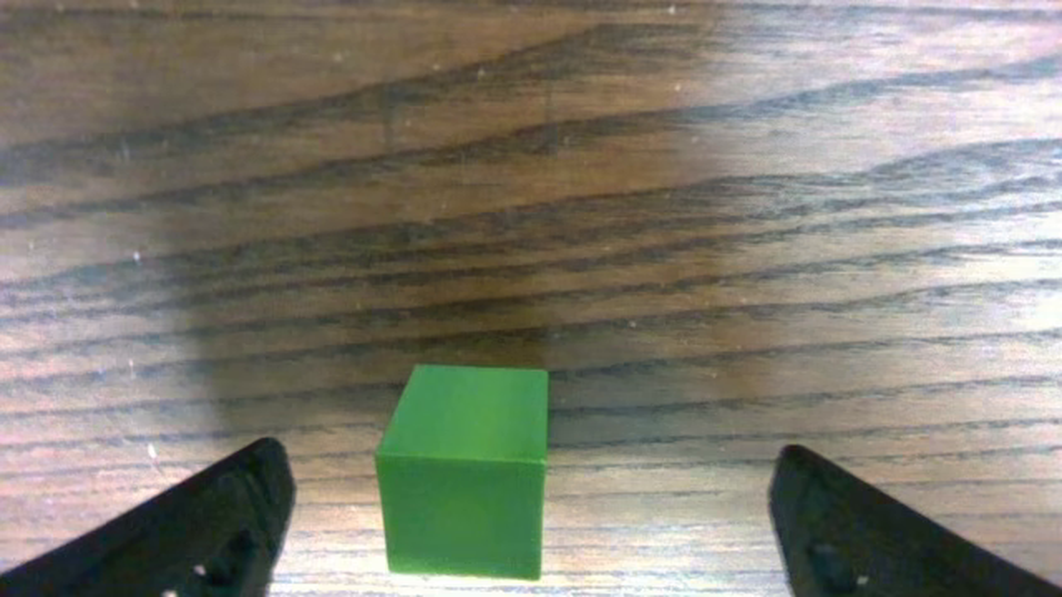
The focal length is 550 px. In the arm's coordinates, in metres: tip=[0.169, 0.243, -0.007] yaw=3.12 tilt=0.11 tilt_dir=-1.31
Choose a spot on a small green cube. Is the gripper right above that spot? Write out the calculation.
Small green cube: at (467, 473)
Going straight down, the gripper lands at: (530, 470)
Offset right in the picture ≈ -0.009 m
Offset up in the picture ≈ 0.011 m
Picture right, in the arm's axes = (cos(yaw), sin(yaw)) = (cos(3.12), sin(3.12)) = (-1.000, 0.022)
Picture up, in the arm's axes = (-sin(yaw), cos(yaw)) = (-0.022, -1.000)
Move = offset right × picture right + offset up × picture up = -0.009 × (-1.000, 0.022) + 0.011 × (-0.022, -1.000) = (0.009, -0.011) m
Target = tip + move = (0.169, 0.243) + (0.009, -0.011) = (0.178, 0.232) m
Length of the move = √(0.009² + (-0.011)²) = 0.014 m
Lined up (within 0.02 m)? 0.014 < 0.02, so yes
